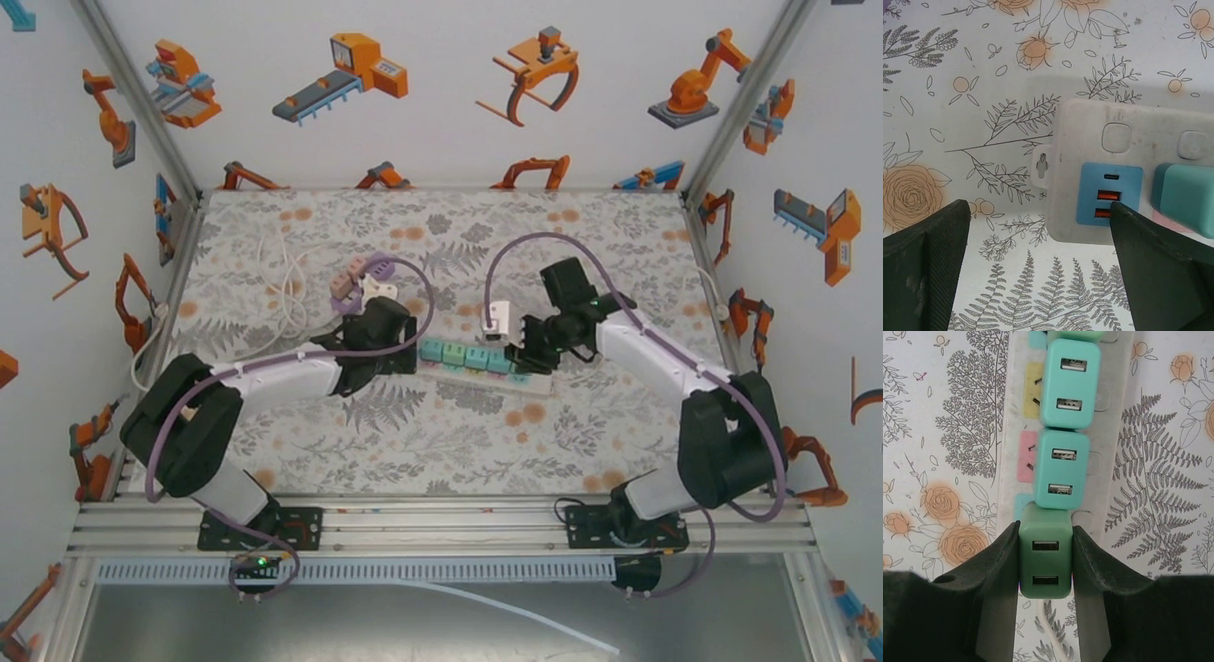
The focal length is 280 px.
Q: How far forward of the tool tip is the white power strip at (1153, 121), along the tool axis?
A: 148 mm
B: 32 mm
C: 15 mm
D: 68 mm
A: B
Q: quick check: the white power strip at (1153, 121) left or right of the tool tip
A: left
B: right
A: B
